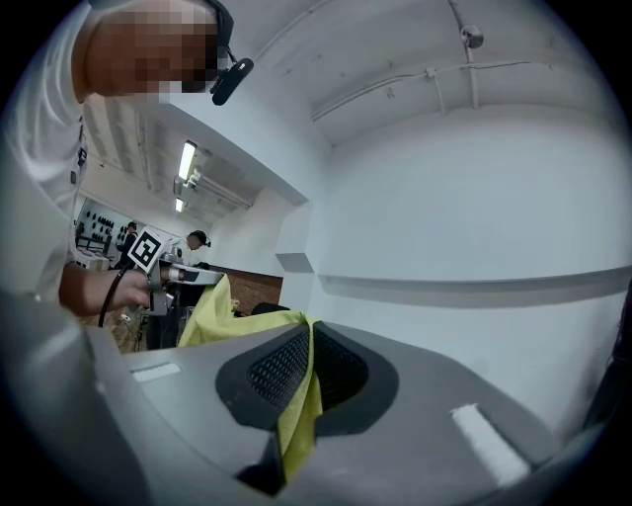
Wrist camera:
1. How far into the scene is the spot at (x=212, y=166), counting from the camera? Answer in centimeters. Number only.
249.9
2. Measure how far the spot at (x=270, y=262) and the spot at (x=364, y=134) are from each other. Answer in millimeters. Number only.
1970
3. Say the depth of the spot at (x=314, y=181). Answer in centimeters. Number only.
144.5
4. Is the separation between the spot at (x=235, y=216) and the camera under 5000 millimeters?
Yes.
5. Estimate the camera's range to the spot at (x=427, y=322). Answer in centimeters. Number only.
76.7
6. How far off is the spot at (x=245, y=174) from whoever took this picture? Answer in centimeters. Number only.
267.5
